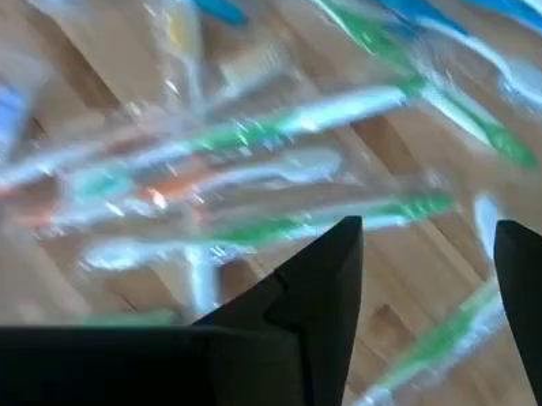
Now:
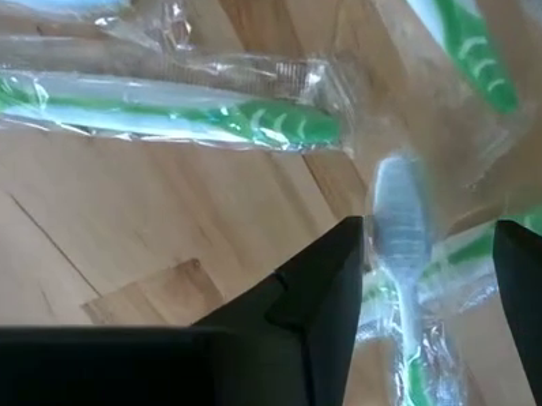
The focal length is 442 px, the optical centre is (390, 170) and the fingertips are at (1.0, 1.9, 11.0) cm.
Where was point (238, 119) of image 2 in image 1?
[397, 208]
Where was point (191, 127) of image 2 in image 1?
[375, 219]
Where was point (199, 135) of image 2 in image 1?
[379, 223]
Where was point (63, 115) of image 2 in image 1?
[318, 228]
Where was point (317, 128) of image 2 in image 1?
[439, 201]
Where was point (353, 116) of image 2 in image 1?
[455, 191]
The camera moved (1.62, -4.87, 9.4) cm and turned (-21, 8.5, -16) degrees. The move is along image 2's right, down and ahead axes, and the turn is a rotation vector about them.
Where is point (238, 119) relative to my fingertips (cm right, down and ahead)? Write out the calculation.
Match in image 1: (397, 208)
Lens distortion: small
With the camera's turn undone = (397, 208) rotated by (21, -8.5, 16) degrees = (342, 35)
Shift in x = 342 − 238 = 104 px
Pixels from centre = 342 − 390 = -48 px
Depth = (focal length × move right − pixels from centre × move ahead) / shift = (442 × 1.62 − (-48) × 9.4) / 104 = (716.04 − (-451.2)) / 104 = 1167.24 / 104 = 11.2 cm
Right of the camera = (x − centre x) × depth / focal length = (238 − 390) × 11.2 / 442 = -3.9 cm
Down from the camera = (y − centre y) × depth / focal length = (119 − 170) × 11.2 / 442 = -1.3 cm
Offset = (right, down, depth) − fingertips = (-3.9, -1.3, 11.2) − (1.0, 1.9, 11.0) = (-4.9, -3.2, 0.2) cm
Between the fingers? no
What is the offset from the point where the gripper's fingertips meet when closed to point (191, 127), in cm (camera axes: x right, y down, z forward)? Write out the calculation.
Match in image 1: (375, 219)
Lens distortion: small
With the camera's turn undone = (375, 219) rotated by (21, -8.5, 16) degrees = (317, 39)
Shift in x = 317 − 191 = 126 px
Pixels from centre = 317 − 390 = -73 px
Depth = (focal length × move right − pixels from centre × move ahead) / shift = (442 × 1.62 − (-73) × 9.4) / 126 = (716.04 − (-686.2)) / 126 = 1402.24 / 126 = 11.1 cm
Right of the camera = (x − centre x) × depth / focal length = (191 − 390) × 11.1 / 442 = -5.0 cm
Down from the camera = (y − centre y) × depth / focal length = (127 − 170) × 11.1 / 442 = -1.1 cm
Offset = (right, down, depth) − fingertips = (-5.0, -1.1, 11.1) − (1.0, 1.9, 11.0) = (-6.0, -3.0, 0.1) cm
Between the fingers? no
